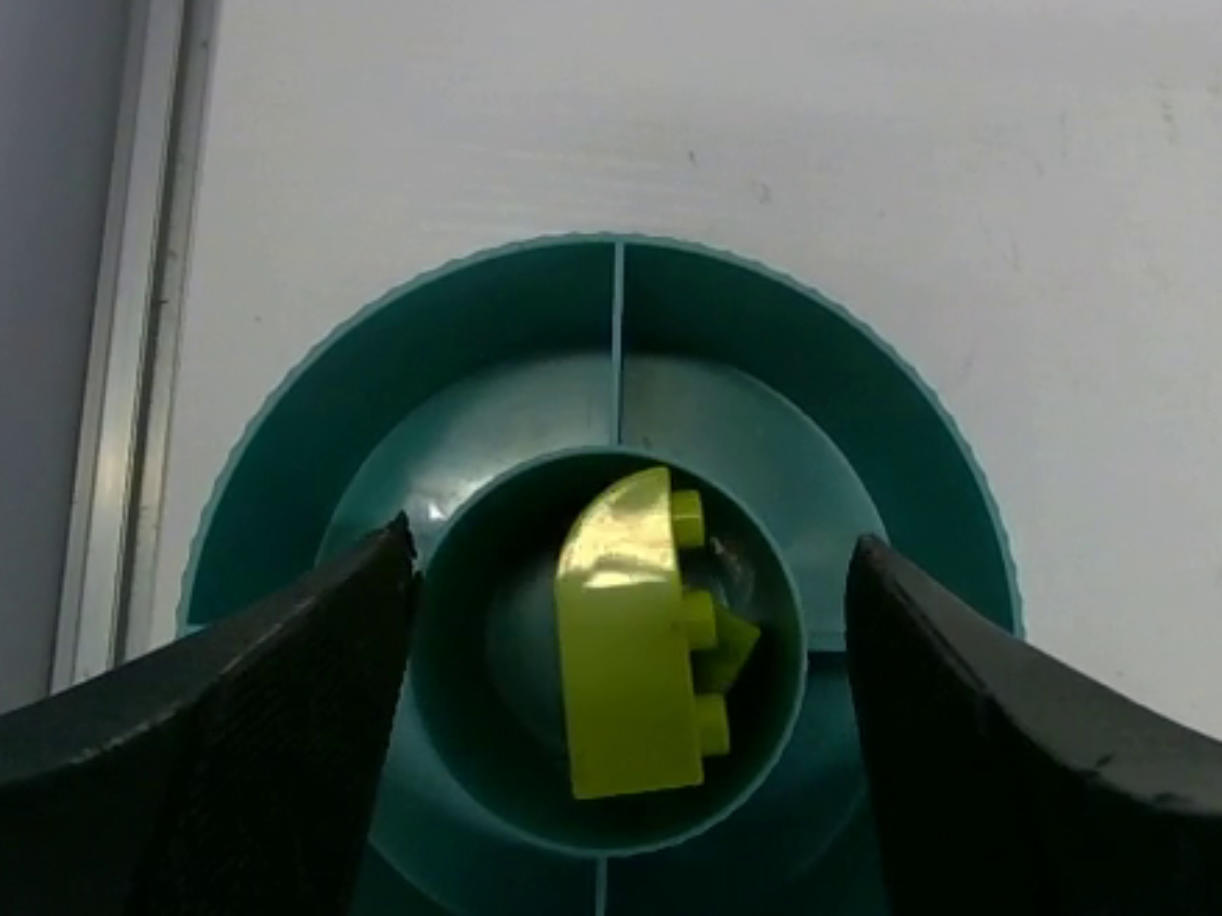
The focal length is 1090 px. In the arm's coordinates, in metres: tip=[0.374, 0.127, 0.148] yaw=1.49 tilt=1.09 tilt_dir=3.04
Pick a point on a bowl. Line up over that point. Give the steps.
Bowl: pixel (338, 471)
Spot straight below the gripper: (624, 556)
Gap right in the picture ~ -0.062 m
Gap up in the picture ~ 0.023 m
Picture right, in the arm's axes = (cos(yaw), sin(yaw)) = (cos(1.49), sin(1.49)) = (0.081, 0.997)
Picture up, in the arm's axes = (-sin(yaw), cos(yaw)) = (-0.997, 0.081)
Move = gap right * picture right + gap up * picture up = -0.062 * (0.081, 0.997) + 0.023 * (-0.997, 0.081) = (-0.028, -0.060) m
Goal = tip + move = (0.374, 0.127) + (-0.028, -0.060) = (0.346, 0.067) m
Distance to move = sqrt((-0.028)**2 + (-0.060)**2) = 0.066 m
Lined up already (within 0.02 m)? 0.066 >= 0.02, so no
